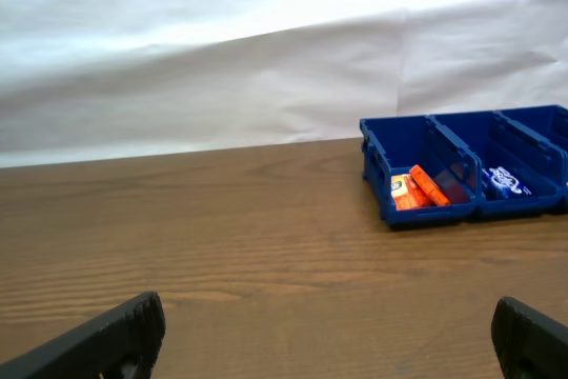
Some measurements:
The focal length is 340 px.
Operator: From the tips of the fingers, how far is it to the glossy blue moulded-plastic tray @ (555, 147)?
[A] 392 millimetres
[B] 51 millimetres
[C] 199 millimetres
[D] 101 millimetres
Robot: [A] 392 millimetres
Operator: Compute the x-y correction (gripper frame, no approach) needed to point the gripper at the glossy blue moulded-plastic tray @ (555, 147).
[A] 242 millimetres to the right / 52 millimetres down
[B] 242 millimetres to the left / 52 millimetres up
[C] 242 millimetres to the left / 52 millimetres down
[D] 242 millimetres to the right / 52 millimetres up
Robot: [A] 242 millimetres to the right / 52 millimetres down
